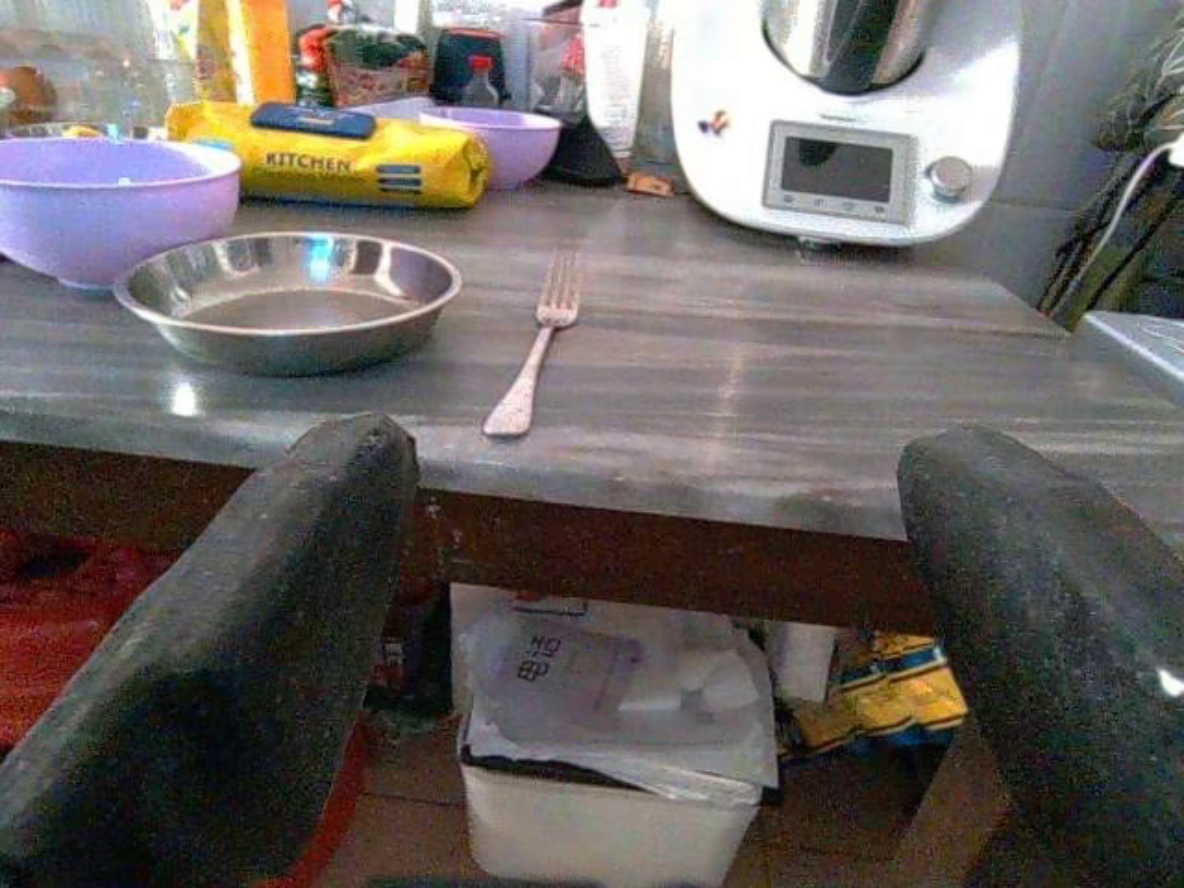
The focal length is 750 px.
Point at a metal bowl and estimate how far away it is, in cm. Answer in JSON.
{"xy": [282, 304], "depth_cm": 38.7}
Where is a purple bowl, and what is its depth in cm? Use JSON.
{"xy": [93, 208], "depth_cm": 36.0}
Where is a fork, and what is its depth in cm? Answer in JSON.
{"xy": [557, 309], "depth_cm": 42.6}
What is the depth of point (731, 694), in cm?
78.7
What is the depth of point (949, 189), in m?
0.604
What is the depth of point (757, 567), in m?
0.310
